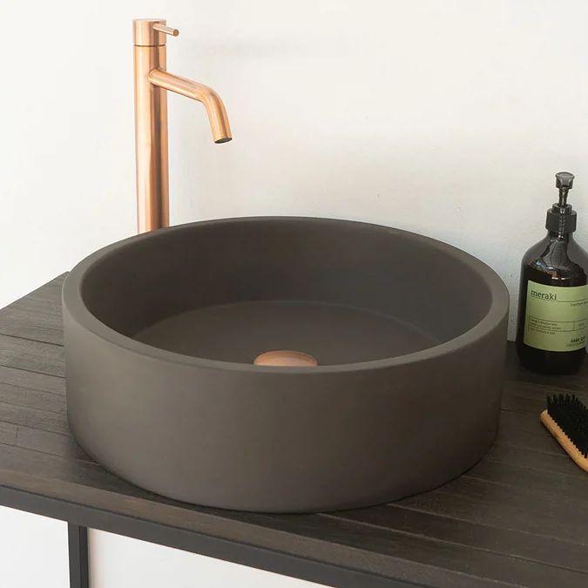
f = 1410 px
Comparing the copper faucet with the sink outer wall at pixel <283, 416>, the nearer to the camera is the sink outer wall.
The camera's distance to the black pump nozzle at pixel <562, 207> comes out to 1.40 meters.
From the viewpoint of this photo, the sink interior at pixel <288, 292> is 1.56 meters away.
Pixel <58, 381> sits 1.41 meters from the camera.
